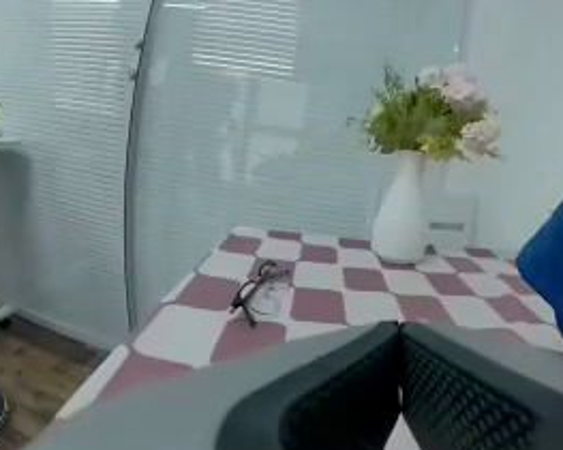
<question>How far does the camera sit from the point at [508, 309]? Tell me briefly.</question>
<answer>Close to 14.8 inches.</answer>
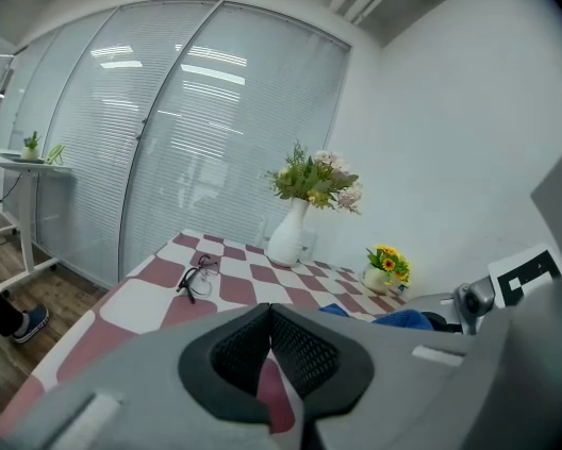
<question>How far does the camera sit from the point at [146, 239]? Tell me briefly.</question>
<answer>Close to 32.0 inches.</answer>
